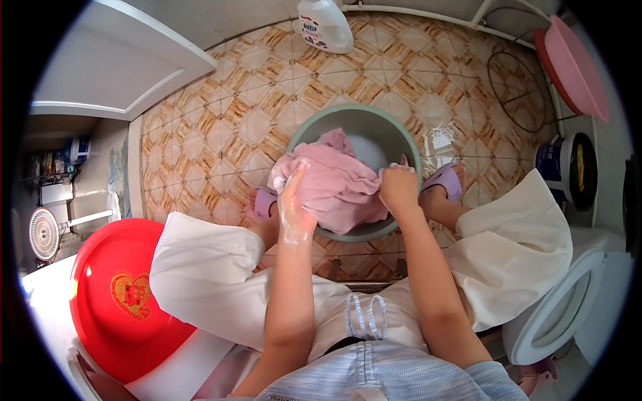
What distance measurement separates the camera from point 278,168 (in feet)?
1.166

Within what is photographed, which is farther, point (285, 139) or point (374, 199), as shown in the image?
point (285, 139)

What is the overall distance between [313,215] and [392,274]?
1.439 ft

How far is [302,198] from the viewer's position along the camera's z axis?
34.0cm

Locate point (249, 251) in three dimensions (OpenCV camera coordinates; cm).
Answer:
(-14.9, 8.6, 36.9)

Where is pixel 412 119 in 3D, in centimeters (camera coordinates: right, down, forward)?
(26.9, -27.5, 56.4)

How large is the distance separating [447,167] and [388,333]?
50.6 centimetres

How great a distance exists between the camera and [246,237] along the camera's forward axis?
39.2 centimetres

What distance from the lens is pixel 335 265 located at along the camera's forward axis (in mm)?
654

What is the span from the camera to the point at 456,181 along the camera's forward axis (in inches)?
20.58

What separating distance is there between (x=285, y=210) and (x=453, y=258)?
329 mm

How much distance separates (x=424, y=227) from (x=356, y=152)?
362 mm

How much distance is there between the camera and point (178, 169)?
709 mm

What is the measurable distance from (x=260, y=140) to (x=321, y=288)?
1.662ft

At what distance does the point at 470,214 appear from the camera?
359 millimetres

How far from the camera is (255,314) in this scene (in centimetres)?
31.6

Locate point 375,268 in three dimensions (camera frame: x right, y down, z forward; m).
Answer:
(0.162, 0.205, 0.649)

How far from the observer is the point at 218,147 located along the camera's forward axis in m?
0.674

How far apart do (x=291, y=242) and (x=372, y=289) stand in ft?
1.026
